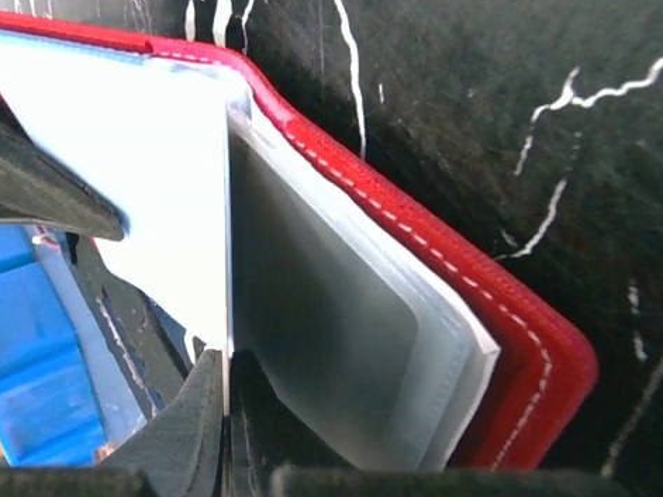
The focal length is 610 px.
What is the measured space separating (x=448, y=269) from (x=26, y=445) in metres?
0.673

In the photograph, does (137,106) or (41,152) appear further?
(41,152)

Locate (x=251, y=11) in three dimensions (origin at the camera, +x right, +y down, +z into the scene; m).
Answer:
(-0.016, -0.045, 0.117)

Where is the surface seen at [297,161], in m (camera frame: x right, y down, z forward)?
(-0.006, -0.015, 0.106)

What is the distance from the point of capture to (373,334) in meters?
0.106

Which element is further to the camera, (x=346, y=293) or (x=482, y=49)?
(x=346, y=293)

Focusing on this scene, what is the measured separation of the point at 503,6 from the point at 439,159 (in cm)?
2.2

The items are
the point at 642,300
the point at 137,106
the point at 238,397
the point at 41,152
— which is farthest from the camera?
the point at 41,152

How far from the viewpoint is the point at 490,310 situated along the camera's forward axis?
0.085 meters

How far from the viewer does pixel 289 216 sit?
4.54 inches

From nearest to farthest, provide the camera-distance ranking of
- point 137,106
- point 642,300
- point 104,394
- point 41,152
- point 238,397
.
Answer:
point 642,300
point 238,397
point 137,106
point 41,152
point 104,394

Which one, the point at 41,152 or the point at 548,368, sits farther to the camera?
the point at 41,152

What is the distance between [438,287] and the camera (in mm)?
89

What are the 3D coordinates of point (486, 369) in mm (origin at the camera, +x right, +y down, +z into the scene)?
(20, 16, 85)

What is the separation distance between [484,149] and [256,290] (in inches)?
2.79

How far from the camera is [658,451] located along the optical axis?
77 millimetres

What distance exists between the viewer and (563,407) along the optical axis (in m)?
0.081

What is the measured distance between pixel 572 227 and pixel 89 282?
375 millimetres

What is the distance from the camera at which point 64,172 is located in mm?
159

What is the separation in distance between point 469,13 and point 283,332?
0.261 feet

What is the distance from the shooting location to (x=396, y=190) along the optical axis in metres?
0.096

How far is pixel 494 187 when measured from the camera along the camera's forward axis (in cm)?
8.4
